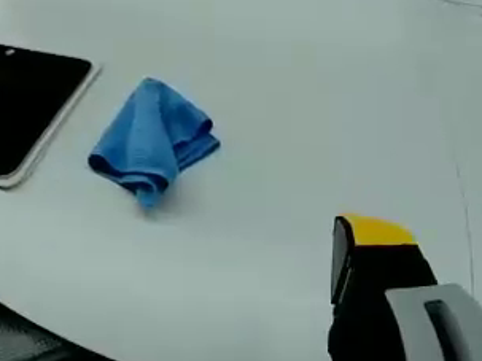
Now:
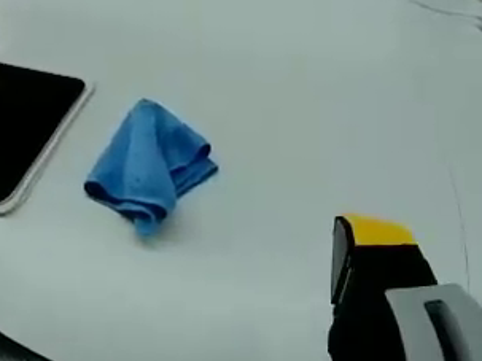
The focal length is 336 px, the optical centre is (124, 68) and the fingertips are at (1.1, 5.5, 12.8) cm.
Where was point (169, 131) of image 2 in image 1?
[173, 107]
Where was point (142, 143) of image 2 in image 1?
[146, 119]
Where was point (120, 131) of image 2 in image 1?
[124, 108]
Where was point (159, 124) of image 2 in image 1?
[163, 101]
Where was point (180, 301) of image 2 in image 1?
[181, 273]
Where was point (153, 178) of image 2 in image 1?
[156, 151]
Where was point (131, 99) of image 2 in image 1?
[136, 78]
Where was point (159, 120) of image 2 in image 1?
[163, 97]
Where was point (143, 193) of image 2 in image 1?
[146, 164]
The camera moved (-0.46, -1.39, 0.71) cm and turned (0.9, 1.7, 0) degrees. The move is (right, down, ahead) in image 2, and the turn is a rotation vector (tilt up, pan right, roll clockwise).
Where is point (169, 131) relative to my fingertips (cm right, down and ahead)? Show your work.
Match in image 1: (173, 107)
Lens distortion: small
With the camera's turn undone = (173, 107) rotated by (-0.9, -1.7, 0) degrees = (163, 112)
Parallax in y = 112 - 131 = -19 px
Pixels from centre = 112 - 68 = 44 px
Depth = (focal length × move down - pixels from centre × move ahead) / parallax = (336 × (-1.39) - 44 × 0.71) / (-19) = (-467.04 - 31.24) / (-19) = -498.28 / (-19) = 26.2 cm
Right of the camera = (x - centre x) × depth / focal length = (169 - 124) × 26.2 / 336 = 3.5 cm
Down from the camera = (y - centre y) × depth / focal length = (131 - 68) × 26.2 / 336 = 4.9 cm
From the fingertips = (right, down, depth) - fingertips = (3.5, 4.9, 26.2) - (1.1, 5.5, 12.8) = (2.4, -0.6, 13.4) cm
Between the fingers? no
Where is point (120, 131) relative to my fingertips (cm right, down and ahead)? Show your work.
Match in image 1: (124, 108)
Lens distortion: small
With the camera's turn undone = (124, 108) rotated by (-0.9, -1.7, 0) degrees = (114, 113)
Parallax in y = 113 - 131 = -18 px
Pixels from centre = 113 - 68 = 45 px
Depth = (focal length × move down - pixels from centre × move ahead) / parallax = (336 × (-1.39) - 45 × 0.71) / (-18) = (-467.04 - 31.95) / (-18) = -498.99 / (-18) = 27.7 cm
Right of the camera = (x - centre x) × depth / focal length = (120 - 124) × 27.7 / 336 = -0.3 cm
Down from the camera = (y - centre y) × depth / focal length = (131 - 68) × 27.7 / 336 = 5.2 cm
From the fingertips = (right, down, depth) - fingertips = (-0.3, 5.2, 27.7) - (1.1, 5.5, 12.8) = (-1.4, -0.3, 14.9) cm
Between the fingers? no
